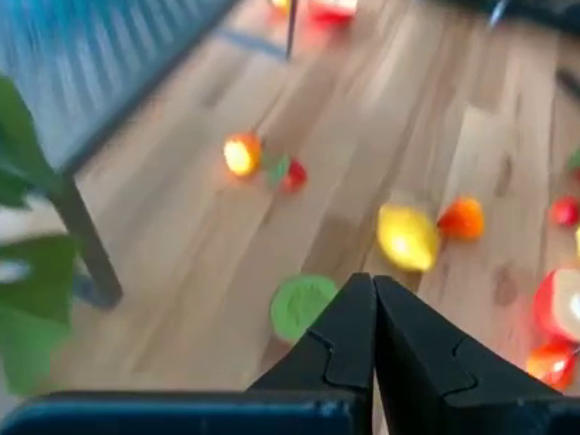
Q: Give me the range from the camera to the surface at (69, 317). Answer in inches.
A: around 7.1 in
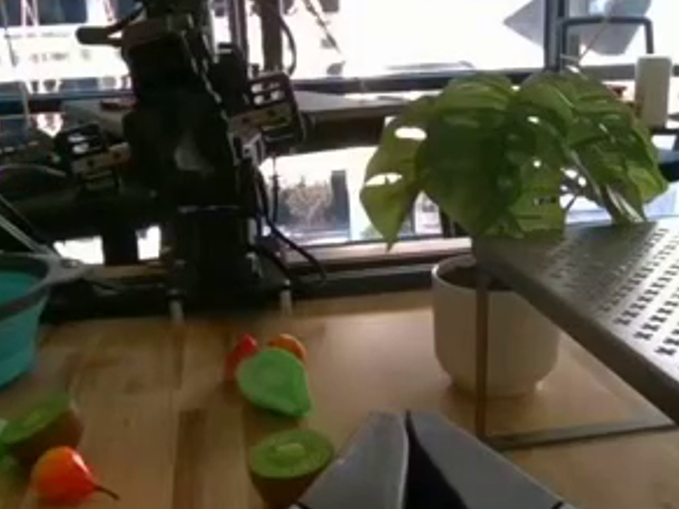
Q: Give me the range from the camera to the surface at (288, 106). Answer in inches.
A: around 23.1 in
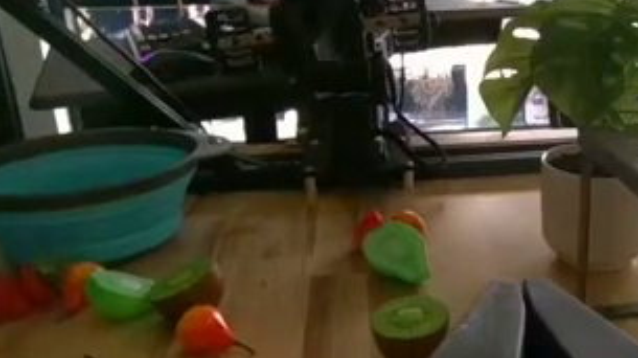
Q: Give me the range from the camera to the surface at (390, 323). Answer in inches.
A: around 16.3 in
